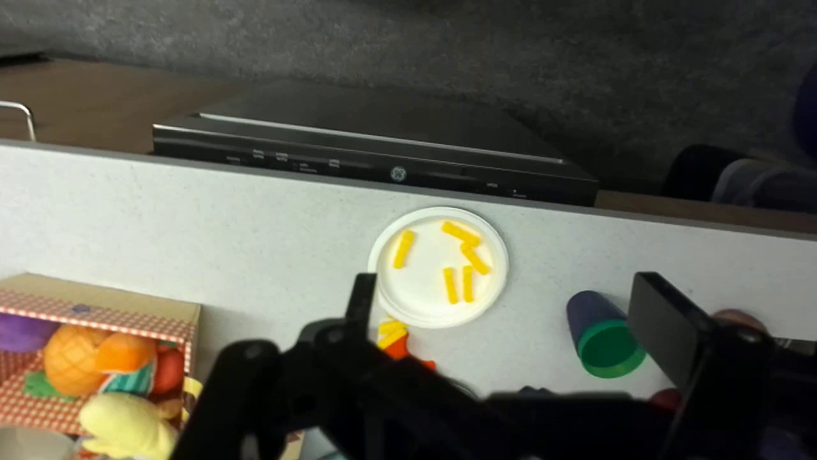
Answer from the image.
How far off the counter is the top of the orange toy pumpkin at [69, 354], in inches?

4.4

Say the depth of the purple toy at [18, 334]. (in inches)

22.5

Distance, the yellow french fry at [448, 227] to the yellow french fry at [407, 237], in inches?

2.1

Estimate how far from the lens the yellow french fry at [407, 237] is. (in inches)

23.4

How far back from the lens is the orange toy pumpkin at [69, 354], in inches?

21.7

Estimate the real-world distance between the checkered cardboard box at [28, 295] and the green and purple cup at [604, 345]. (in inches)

28.1

